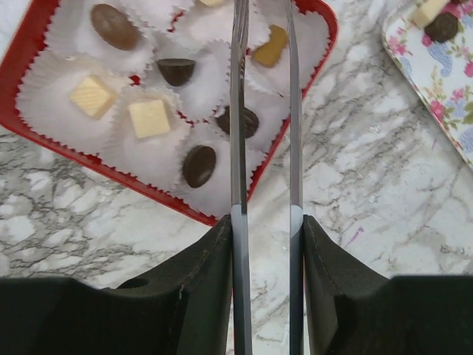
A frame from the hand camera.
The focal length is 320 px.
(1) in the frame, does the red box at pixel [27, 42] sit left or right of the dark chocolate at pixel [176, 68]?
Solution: Left
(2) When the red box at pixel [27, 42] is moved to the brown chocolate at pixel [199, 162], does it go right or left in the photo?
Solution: Right
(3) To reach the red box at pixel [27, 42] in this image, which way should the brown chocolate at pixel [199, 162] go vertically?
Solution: Up
